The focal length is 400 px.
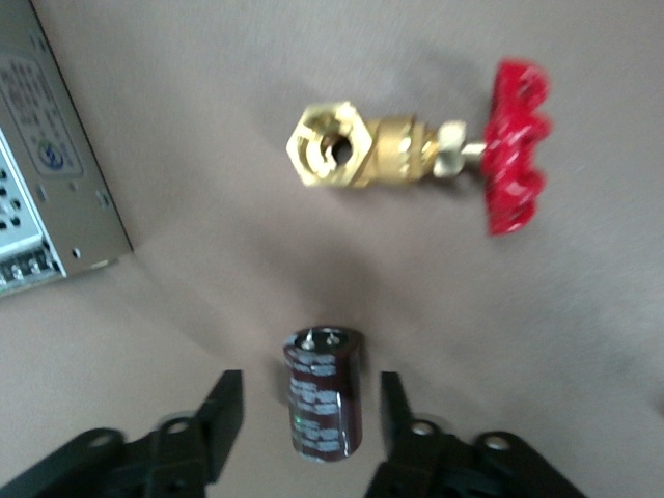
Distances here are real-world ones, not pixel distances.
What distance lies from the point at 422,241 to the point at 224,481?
0.16 m

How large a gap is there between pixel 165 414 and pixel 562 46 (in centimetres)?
22.9

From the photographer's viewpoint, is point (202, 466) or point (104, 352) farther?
point (104, 352)

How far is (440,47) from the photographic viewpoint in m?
0.14

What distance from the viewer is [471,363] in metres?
0.17

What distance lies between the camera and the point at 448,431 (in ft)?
0.58

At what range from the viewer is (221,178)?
0.17 metres

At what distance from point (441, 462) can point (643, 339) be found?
0.11 metres

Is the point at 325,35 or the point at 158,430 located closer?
the point at 158,430

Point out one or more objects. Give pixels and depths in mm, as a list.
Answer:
- capacitor (324, 407): 147 mm
- metal power supply (43, 156): 146 mm
- red-wheeled valve (415, 156): 124 mm

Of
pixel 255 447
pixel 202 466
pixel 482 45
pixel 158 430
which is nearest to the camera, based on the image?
pixel 202 466

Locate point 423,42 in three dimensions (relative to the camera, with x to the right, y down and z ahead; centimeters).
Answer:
(3.1, -7.5, 14.2)

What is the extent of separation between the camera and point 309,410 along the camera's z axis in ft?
0.48

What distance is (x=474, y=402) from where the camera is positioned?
0.563 feet

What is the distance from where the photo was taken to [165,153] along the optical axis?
0.17m

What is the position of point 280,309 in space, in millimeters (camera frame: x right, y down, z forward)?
(-24, 24, 175)

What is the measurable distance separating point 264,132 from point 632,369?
6.85 inches

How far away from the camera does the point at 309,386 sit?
0.479 ft
